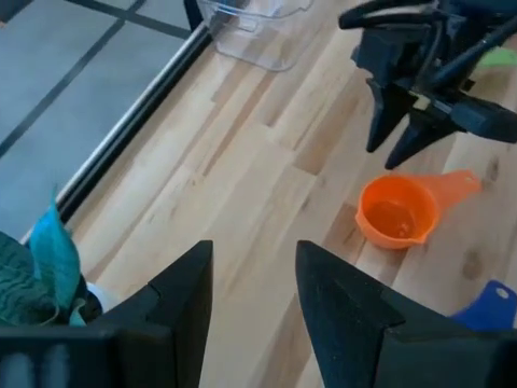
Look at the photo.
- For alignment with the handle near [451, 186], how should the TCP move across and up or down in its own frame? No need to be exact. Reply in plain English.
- Move 23 cm to the right and 6 cm down.
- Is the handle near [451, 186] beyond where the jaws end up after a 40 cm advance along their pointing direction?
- nope
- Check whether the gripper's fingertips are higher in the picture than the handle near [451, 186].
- Nope.
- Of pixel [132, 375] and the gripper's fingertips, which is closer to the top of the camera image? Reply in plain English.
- The gripper's fingertips are closer to the top edge than pixel [132, 375].
